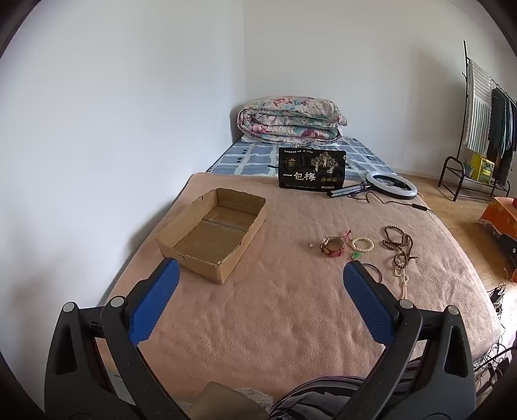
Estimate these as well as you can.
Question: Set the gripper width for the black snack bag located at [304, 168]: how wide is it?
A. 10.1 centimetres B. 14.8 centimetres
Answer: B

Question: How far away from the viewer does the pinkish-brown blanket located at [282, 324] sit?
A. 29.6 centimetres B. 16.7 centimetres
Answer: A

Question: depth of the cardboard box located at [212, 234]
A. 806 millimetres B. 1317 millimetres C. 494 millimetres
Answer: C

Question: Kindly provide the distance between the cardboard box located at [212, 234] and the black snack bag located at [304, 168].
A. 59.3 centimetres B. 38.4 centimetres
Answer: B

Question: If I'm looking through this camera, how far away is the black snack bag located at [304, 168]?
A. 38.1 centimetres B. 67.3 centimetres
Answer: B

